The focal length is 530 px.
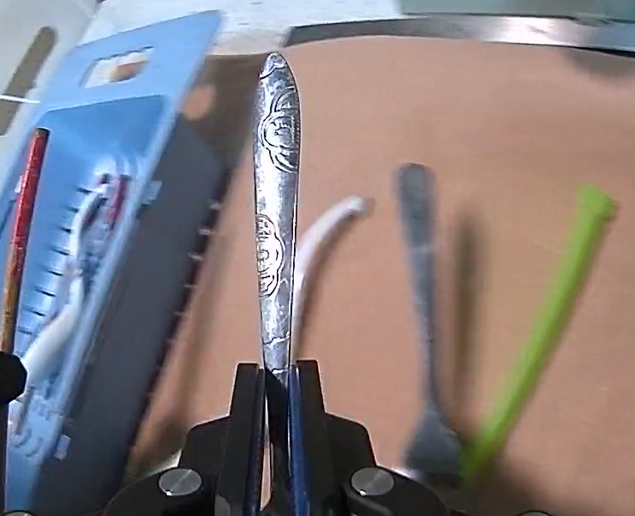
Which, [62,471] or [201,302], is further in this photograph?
[201,302]

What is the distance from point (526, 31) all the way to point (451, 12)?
5.3cm

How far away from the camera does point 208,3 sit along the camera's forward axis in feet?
1.455

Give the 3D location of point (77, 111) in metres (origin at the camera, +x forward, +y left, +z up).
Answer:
(0.339, 0.170, 0.104)

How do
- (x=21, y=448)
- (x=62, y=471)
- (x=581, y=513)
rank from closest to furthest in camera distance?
(x=581, y=513)
(x=62, y=471)
(x=21, y=448)

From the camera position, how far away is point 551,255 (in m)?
0.203

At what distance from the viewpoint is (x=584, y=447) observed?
0.171 m

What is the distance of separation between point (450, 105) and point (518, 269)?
93 mm

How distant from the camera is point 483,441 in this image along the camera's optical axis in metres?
0.189

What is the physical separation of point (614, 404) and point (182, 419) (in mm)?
210

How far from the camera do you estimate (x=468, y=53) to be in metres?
0.259

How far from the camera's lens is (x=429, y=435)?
194 mm

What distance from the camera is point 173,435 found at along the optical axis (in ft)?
0.875

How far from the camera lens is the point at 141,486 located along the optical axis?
0.075 metres

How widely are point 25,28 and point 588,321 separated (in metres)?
0.606

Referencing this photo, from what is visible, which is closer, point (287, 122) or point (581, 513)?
point (287, 122)

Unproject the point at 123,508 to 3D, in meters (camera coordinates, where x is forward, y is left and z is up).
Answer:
(0.070, 0.028, -0.038)

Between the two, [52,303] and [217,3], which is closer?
[52,303]

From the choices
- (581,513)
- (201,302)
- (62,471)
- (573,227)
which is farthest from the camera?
(201,302)

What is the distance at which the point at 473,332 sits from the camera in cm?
20.9

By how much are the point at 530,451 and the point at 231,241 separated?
19.3cm

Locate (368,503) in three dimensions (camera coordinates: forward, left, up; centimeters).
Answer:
(7.5, -0.8, -3.8)

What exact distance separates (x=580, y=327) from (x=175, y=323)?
21.6cm
